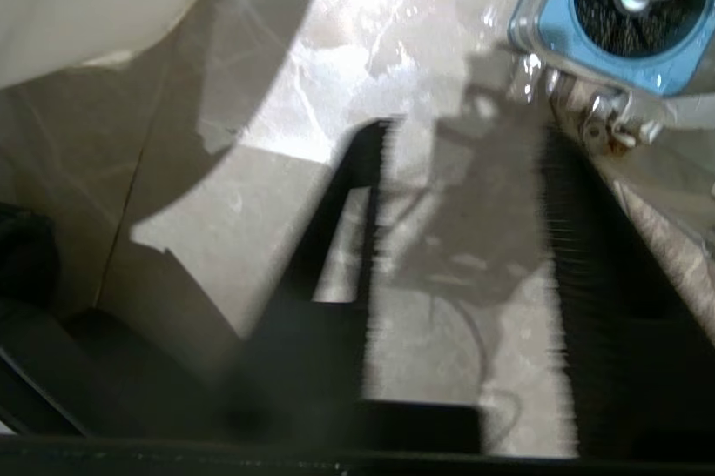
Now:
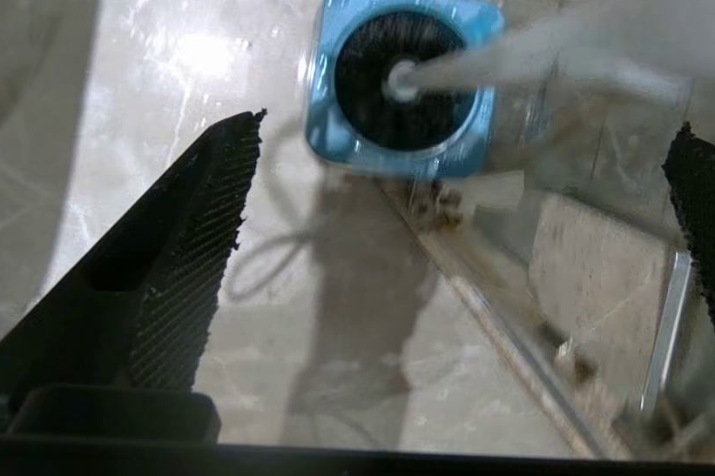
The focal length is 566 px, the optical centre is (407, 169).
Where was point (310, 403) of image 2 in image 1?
[434, 284]
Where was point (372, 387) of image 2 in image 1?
[491, 289]
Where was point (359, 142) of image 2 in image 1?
[579, 38]
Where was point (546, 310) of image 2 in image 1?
out of view
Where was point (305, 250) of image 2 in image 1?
[468, 149]
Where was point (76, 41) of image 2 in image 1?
out of view
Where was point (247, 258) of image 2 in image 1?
[419, 142]
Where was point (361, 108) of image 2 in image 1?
[591, 8]
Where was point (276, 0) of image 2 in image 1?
out of view
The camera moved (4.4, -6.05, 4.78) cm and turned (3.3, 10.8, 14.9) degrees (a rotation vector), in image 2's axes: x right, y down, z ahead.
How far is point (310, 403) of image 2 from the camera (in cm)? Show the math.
In image 1: (434, 284)
Lens distortion: small
Without the rotation = (434, 284) rotated by (-3.3, -10.8, -14.9) degrees = (361, 322)
Parallax in y = 322 − 403 = -81 px
Pixels from centre = 322 − 169 = 153 px
Depth = (focal length × move down − pixels from centre × move ahead) / parallax = (566 × (-6.05) − 153 × 4.78) / (-81) = (-3424.3 − 731.34) / (-81) = -4155.64 / (-81) = 51.3 cm
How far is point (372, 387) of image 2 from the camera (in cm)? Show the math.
In image 1: (491, 289)
Lens distortion: small
Without the rotation = (491, 289) rotated by (-3.3, -10.8, -14.9) degrees = (417, 309)
Parallax in y = 309 − 387 = -78 px
Pixels from centre = 309 − 169 = 140 px
Depth = (focal length × move down − pixels from centre × move ahead) / parallax = (566 × (-6.05) − 140 × 4.78) / (-78) = (-3424.3 − 669.2) / (-78) = -4093.5 / (-78) = 52.5 cm
